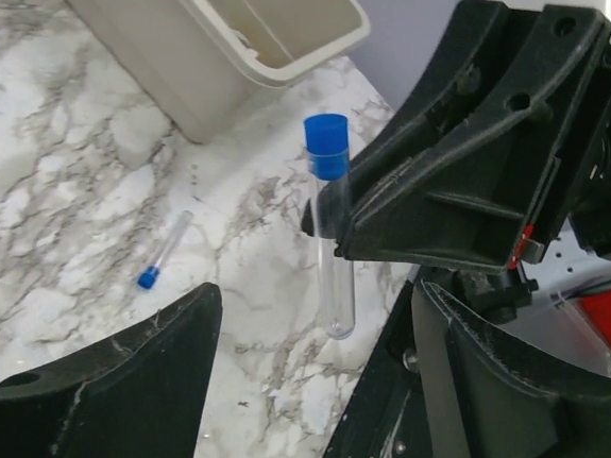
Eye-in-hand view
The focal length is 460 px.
distance camera to the spot at (20, 231)	36 centimetres
the spot at (372, 275) depth value	55 centimetres
3D dist the spot at (391, 219) to the spot at (192, 18)	29 centimetres
the spot at (482, 388) distance to camera	8 centimetres
the spot at (257, 273) depth value	46 centimetres
depth at the spot at (391, 219)	15 centimetres
estimated depth of the spot at (278, 20)	55 centimetres
